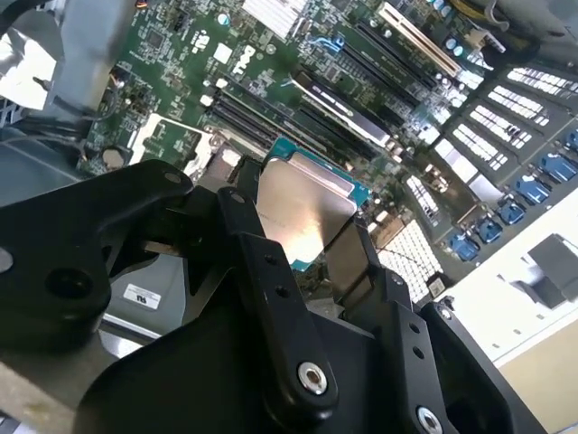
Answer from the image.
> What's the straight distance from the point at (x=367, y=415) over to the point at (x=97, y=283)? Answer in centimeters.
5.6
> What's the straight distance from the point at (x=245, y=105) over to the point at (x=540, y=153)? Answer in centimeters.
23.7
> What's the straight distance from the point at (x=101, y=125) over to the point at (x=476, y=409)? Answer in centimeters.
36.8
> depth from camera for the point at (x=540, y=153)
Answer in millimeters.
241
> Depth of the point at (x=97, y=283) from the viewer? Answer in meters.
0.063
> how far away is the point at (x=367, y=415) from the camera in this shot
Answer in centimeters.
6.9
